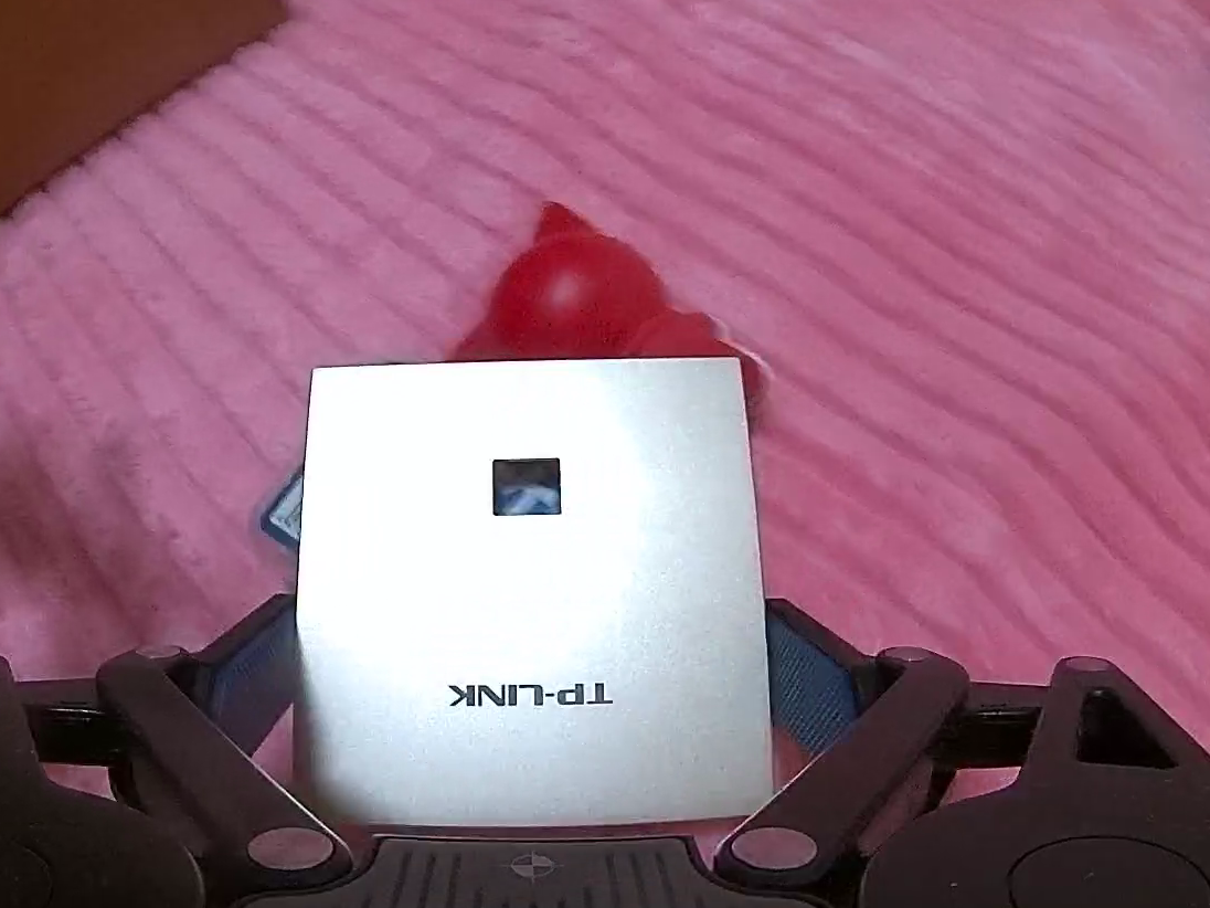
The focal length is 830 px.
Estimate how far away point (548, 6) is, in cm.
27.7
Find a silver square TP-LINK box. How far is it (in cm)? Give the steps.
Position in the image: (534, 589)
Opposite edges: (298, 600), (763, 589)
Size in the image = √((763 - 298)² + (600 - 589)²) = 465 px
Real size ≈ 7.0 cm
Distance = focal length · real size / size in the image = 830 · 7.0 / 465 = 12.5 cm
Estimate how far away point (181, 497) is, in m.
0.190
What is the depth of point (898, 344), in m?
0.197
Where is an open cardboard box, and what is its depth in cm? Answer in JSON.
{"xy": [16, 59], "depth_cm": 22.6}
